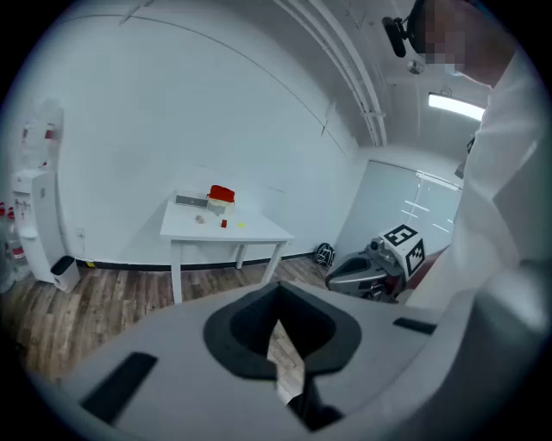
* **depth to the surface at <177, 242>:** 50 centimetres
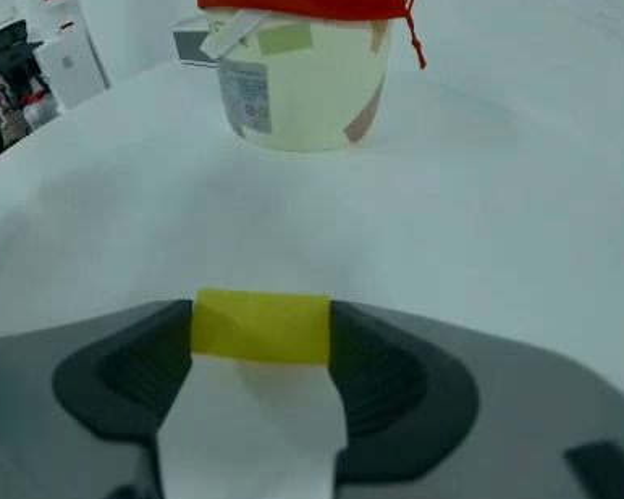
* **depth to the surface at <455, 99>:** 28 centimetres
